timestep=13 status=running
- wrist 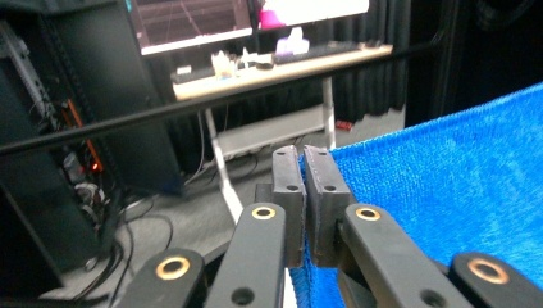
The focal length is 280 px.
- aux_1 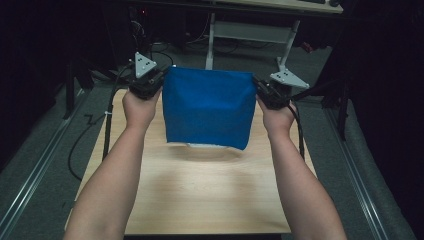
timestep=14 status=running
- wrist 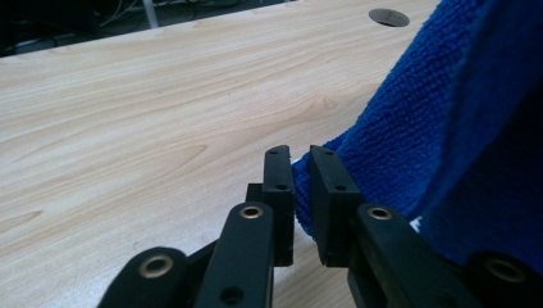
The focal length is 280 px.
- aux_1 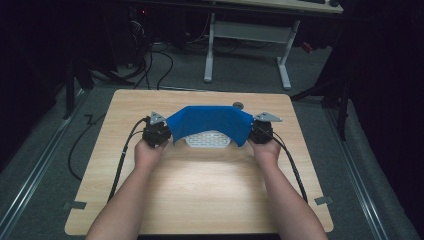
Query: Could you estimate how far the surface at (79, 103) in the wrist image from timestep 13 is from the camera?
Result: about 1.52 metres
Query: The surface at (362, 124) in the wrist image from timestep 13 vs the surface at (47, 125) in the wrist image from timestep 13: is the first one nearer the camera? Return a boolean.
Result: false
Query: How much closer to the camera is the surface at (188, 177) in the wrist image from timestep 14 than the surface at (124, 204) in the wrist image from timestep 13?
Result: 1.57 metres
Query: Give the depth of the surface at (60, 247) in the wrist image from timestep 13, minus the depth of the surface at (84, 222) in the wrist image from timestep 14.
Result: 1.03 metres
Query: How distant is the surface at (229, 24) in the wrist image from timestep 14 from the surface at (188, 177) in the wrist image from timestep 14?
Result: about 0.20 metres
